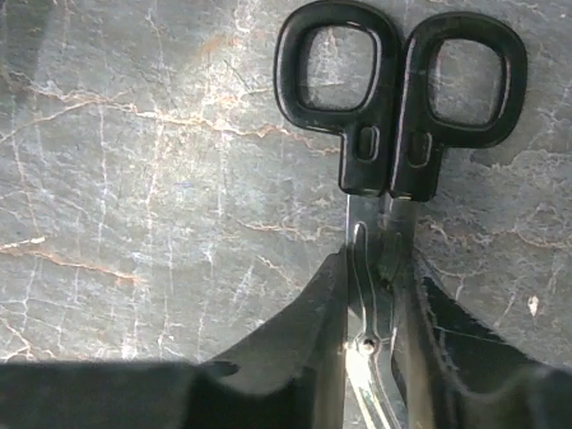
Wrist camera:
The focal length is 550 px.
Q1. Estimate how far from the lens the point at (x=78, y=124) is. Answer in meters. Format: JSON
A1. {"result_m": 0.159}

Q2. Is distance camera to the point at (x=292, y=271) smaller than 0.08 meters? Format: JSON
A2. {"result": false}

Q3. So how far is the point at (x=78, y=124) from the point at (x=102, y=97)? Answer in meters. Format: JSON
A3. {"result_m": 0.010}

